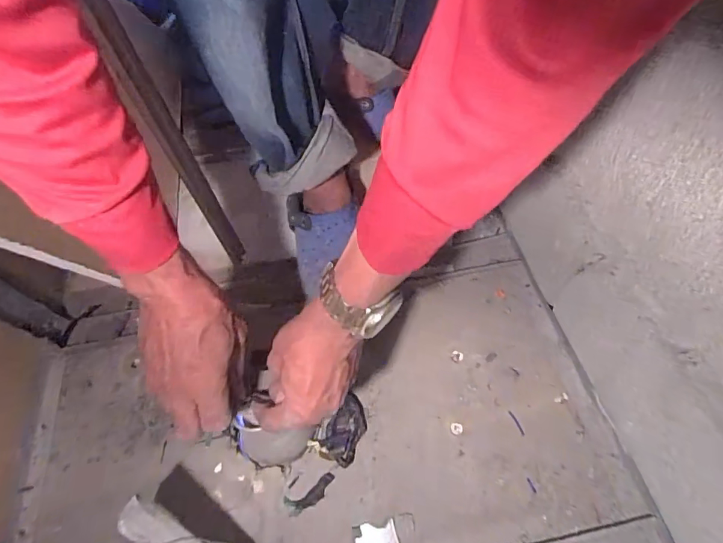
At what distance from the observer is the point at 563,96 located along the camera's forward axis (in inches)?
7.07

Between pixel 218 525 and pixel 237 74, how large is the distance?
1.759 feet

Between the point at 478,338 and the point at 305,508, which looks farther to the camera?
the point at 478,338

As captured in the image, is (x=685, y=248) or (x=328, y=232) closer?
(x=685, y=248)

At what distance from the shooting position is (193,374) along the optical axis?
374 mm

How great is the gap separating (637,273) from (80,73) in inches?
19.33

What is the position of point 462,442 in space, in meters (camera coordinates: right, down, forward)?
(0.137, 0.225, 0.609)

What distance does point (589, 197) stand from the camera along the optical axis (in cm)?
48.1

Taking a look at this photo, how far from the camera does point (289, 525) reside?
1.907 ft

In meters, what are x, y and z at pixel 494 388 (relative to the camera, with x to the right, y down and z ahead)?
(0.188, 0.161, 0.632)

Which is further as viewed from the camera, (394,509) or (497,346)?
(497,346)

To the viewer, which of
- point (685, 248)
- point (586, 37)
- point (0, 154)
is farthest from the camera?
point (685, 248)

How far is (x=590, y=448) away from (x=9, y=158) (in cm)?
66.3

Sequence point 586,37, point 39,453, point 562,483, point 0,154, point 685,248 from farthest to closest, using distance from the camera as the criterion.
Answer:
point 39,453 > point 562,483 > point 685,248 > point 0,154 > point 586,37

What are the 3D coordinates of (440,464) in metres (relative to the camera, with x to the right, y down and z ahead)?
(0.105, 0.249, 0.600)

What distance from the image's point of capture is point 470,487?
0.59 meters

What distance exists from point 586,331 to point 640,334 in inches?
4.23

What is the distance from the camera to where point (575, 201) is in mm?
510

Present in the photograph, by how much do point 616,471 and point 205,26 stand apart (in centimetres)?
67.7

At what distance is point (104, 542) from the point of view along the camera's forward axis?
0.60 metres

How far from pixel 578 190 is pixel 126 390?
687mm

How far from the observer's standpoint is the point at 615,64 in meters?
0.17

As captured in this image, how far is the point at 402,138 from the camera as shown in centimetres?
23.6
